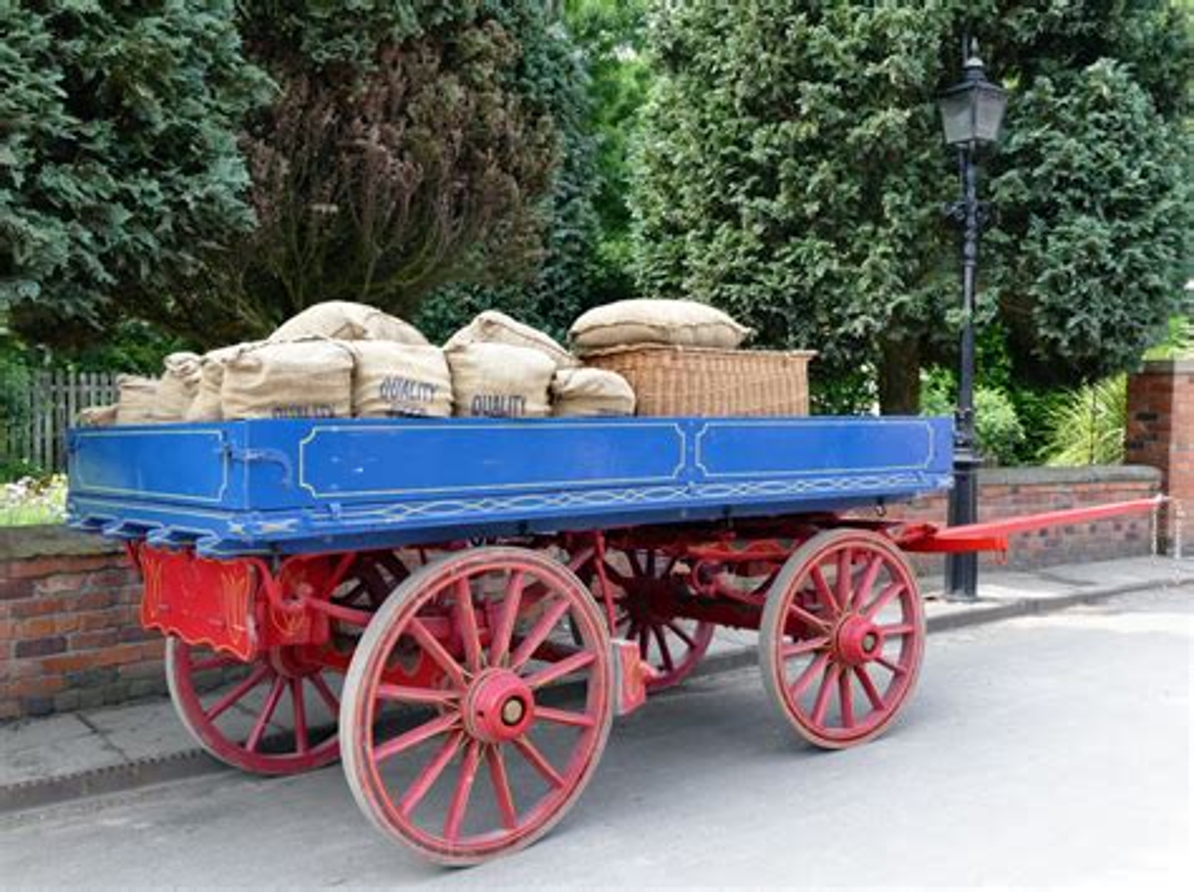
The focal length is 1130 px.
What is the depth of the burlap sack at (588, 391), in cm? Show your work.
Opposite edges: (551, 392), (634, 391)
Physical size ≈ 29.4 cm
Size in pixels = √((634 − 551)² + (392 − 391)²) = 83 px
Depth = focal length × physical size ÷ size in pixels = 1130 × 29.4 ÷ 83 = 400.3 cm
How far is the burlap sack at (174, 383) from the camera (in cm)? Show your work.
Opposite edges: (185, 351), (170, 422)
Physical size ≈ 25.2 cm
Size in pixels = √((185 − 170)² + (422 − 351)²) = 73 px
Depth = focal length × physical size ÷ size in pixels = 1130 × 25.2 ÷ 73 = 390.1 cm
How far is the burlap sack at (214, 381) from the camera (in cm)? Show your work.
Opposite edges: (247, 343), (187, 420)
Physical size ≈ 31.6 cm
Size in pixels = √((247 − 187)² + (420 − 343)²) = 98 px
Depth = focal length × physical size ÷ size in pixels = 1130 × 31.6 ÷ 98 = 364.4 cm
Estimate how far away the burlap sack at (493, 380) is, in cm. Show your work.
Opposite edges: (449, 368), (556, 368)
Physical size ≈ 36.4 cm
Size in pixels = 556 − 449 = 107 px
Depth = focal length × physical size ÷ size in pixels = 1130 × 36.4 ÷ 107 = 384.4 cm
